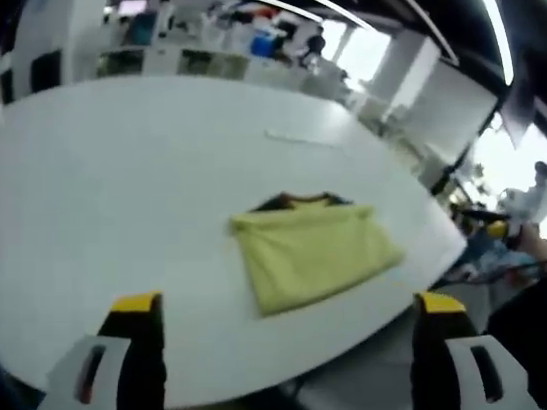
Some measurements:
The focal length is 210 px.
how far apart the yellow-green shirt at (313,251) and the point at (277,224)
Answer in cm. 8.4
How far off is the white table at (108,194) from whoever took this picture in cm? 31.4
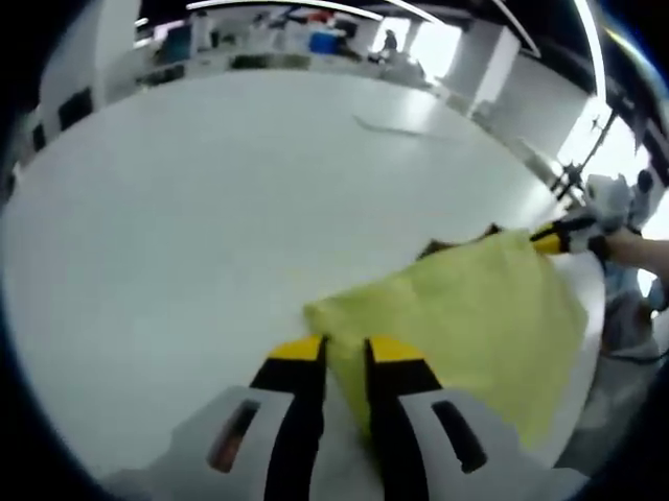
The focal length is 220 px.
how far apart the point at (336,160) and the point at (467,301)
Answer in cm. 20.6
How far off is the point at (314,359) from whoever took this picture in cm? 9.0
